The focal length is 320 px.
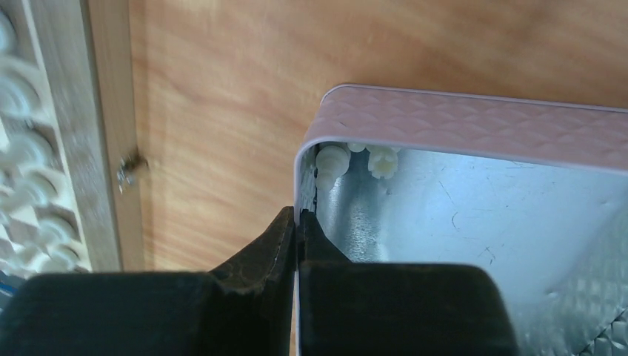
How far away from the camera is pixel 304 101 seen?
5.78 inches

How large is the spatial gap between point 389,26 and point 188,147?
120mm

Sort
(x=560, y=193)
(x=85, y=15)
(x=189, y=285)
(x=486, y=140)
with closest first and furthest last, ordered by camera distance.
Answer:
(x=189, y=285)
(x=486, y=140)
(x=85, y=15)
(x=560, y=193)

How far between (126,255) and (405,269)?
23.6cm

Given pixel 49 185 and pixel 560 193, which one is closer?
pixel 560 193

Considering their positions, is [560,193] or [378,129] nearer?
[378,129]

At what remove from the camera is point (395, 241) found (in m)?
0.174

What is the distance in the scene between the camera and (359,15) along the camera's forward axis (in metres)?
0.122

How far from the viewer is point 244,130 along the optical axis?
0.163 metres

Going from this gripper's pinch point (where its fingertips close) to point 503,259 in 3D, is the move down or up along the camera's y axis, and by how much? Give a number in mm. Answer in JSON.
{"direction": "down", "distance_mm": 26}

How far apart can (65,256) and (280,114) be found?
19.3cm

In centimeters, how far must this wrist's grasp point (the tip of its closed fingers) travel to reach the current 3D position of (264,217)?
5.2

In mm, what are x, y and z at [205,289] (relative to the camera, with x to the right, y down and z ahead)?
(-12, 13, 36)

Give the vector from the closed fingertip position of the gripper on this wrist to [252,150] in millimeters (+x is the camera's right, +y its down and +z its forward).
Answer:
(-25, -32, 19)

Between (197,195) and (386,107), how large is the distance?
0.430ft

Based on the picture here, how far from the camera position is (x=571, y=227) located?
151mm

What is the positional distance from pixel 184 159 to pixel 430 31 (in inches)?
5.58

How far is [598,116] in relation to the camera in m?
0.116

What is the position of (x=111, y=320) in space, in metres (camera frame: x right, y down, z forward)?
(-0.019, 0.014, 0.031)

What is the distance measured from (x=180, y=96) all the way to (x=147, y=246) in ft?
0.447

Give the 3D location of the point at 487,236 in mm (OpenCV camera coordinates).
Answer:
(91, 31, 163)

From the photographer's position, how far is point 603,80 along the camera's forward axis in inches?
4.60

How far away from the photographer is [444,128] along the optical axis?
10.6cm

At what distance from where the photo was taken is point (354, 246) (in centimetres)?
17.9

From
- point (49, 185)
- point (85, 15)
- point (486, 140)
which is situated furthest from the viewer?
point (49, 185)

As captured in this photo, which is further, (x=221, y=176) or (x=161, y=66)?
(x=221, y=176)

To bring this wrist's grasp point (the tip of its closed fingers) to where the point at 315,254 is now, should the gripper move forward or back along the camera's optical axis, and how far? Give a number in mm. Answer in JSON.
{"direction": "back", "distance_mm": 60}
